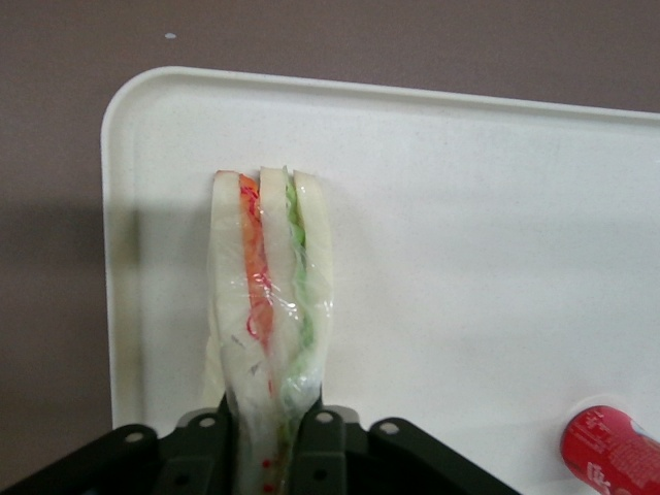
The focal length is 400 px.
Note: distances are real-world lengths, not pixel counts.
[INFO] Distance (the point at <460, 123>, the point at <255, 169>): 0.108 m
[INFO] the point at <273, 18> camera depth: 0.187 m
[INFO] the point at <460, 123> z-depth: 0.208 m
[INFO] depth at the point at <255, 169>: 0.194 m
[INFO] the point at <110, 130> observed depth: 0.182 m
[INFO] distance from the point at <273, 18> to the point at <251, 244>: 0.116 m
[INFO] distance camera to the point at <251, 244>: 0.144 m
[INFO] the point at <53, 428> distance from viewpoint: 0.200 m
